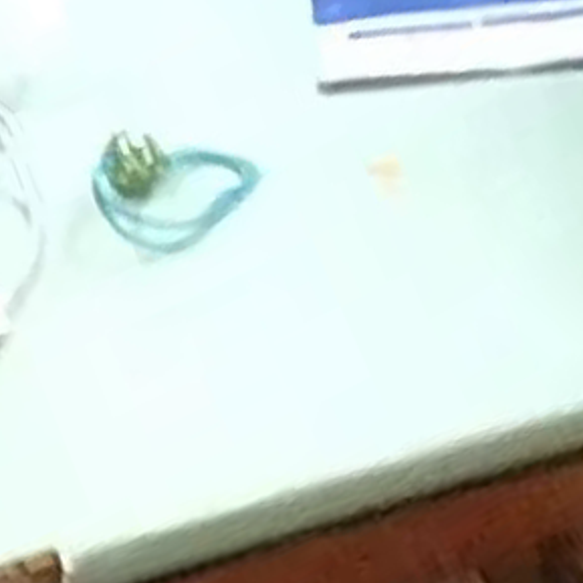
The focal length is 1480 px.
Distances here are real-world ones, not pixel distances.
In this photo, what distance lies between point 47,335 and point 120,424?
0.142 ft

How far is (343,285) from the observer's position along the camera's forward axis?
50.1cm

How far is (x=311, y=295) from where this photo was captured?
19.67 inches

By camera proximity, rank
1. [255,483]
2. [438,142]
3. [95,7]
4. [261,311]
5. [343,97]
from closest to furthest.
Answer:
[255,483]
[261,311]
[438,142]
[343,97]
[95,7]

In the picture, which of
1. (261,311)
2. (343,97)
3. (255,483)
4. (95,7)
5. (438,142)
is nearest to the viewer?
(255,483)

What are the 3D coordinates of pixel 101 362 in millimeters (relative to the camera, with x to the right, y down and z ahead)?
(-59, 22, 468)

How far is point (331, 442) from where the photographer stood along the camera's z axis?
45.1 centimetres

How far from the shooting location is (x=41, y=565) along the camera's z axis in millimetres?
381

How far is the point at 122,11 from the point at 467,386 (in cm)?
30.8

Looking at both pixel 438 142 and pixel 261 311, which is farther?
pixel 438 142

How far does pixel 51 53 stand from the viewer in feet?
2.195

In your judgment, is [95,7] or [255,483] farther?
[95,7]

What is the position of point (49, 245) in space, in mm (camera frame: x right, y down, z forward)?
(-85, -16, 529)

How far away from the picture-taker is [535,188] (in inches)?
20.54

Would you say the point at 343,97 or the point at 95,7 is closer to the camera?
the point at 343,97

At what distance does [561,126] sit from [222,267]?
14.0 centimetres

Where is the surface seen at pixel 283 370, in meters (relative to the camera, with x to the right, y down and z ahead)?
(-0.002, 0.025, 0.473)

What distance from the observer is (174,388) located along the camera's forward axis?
0.464m

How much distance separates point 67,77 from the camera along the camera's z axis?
2.161 ft

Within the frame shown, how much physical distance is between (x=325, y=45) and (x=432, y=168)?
5.36 inches

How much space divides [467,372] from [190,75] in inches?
9.43

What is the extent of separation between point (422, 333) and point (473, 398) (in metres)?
0.033

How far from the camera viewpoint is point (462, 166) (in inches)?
21.21
